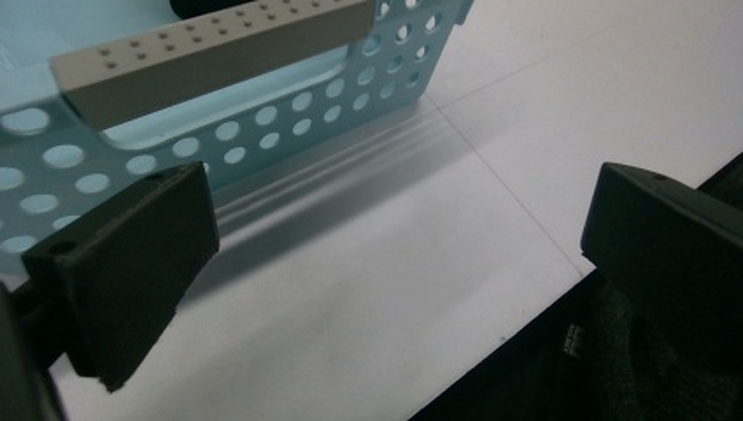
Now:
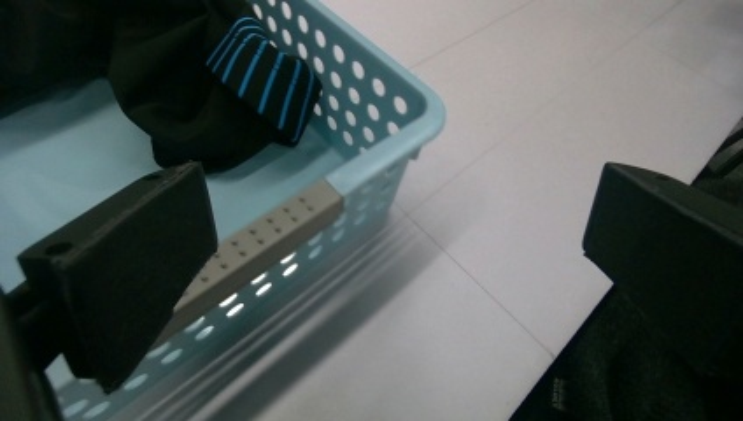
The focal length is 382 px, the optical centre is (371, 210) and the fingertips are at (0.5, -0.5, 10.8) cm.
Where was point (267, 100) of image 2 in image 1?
out of view
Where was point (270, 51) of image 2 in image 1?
out of view
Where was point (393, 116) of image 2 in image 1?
out of view
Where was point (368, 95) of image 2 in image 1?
out of view
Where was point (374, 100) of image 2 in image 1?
out of view
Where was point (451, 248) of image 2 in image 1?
[482, 149]
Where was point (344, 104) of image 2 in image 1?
out of view
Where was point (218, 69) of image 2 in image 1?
out of view
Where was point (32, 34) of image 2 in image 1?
out of view
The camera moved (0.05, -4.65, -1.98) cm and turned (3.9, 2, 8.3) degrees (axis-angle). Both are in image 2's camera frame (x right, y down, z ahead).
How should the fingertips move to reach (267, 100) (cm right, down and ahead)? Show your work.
Same point in image 1: out of view, so can't triangulate
Depth ≈ 19.7 cm
Right of the camera = (x − centre x) × depth ÷ focal length = (267 − 371) × 19.7 ÷ 382 = -5.4 cm
Down from the camera = (y − centre y) × depth ÷ focal length = (100 − 210) × 19.7 ÷ 382 = -5.7 cm
From the fingertips = (right, down, depth) − fingertips = (-5.4, -5.7, 19.7) − (0.5, -0.5, 10.8) = (-5.9, -5.2, 8.9) cm
Would the fingertips close on that exact spot? no
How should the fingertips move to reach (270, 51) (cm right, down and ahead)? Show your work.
Same point in image 1: out of view, so can't triangulate
Depth ≈ 19.2 cm
Right of the camera = (x − centre x) × depth ÷ focal length = (270 − 371) × 19.2 ÷ 382 = -5.1 cm
Down from the camera = (y − centre y) × depth ÷ focal length = (51 − 210) × 19.2 ÷ 382 = -8.0 cm
From the fingertips = (right, down, depth) − fingertips = (-5.1, -8.0, 19.2) − (0.5, -0.5, 10.8) = (-5.6, -7.5, 8.4) cm
Would the fingertips close on that exact spot? no
